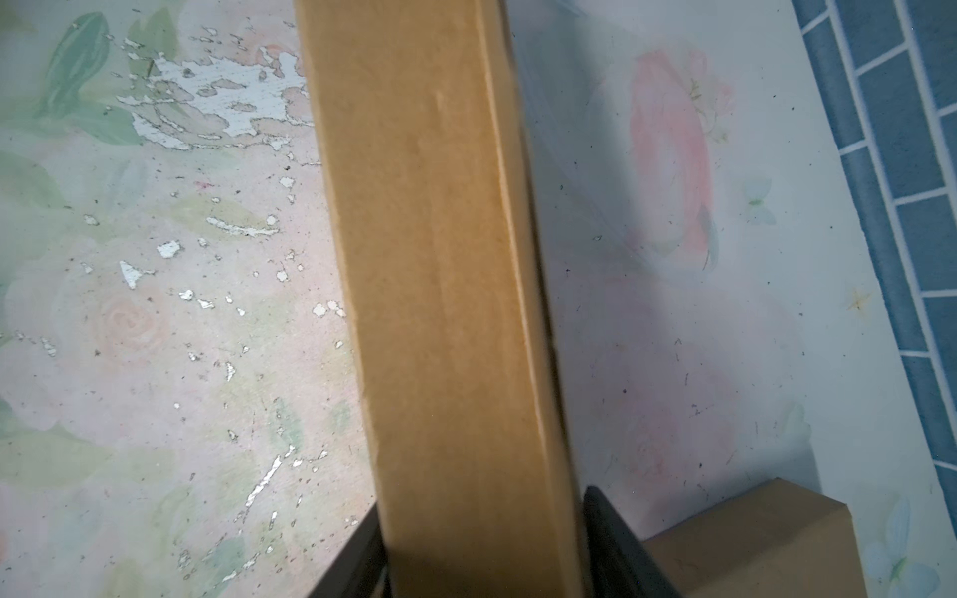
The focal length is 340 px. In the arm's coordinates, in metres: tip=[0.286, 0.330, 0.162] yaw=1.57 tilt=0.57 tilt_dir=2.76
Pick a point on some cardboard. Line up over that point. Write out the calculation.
Cardboard: pixel (772, 544)
Going straight down, the gripper lands at: (483, 506)
Offset right in the image ≈ 0.235 m
Offset up in the image ≈ -0.098 m
Image right, in the arm's axes = (cos(yaw), sin(yaw)) = (cos(1.57), sin(1.57)) = (0.001, 1.000)
Image up, in the arm's axes = (-sin(yaw), cos(yaw)) = (-1.000, 0.001)
Move = offset right · image right + offset up · image up = 0.235 · (0.001, 1.000) + (-0.098) · (-1.000, 0.001) = (0.098, 0.235) m
Goal = tip + move = (0.286, 0.330) + (0.098, 0.235) = (0.384, 0.565) m
Distance to move = √(0.098² + 0.235²) = 0.255 m
Lined up before moving (within 0.02 m)? 0.255 ≥ 0.02, so no
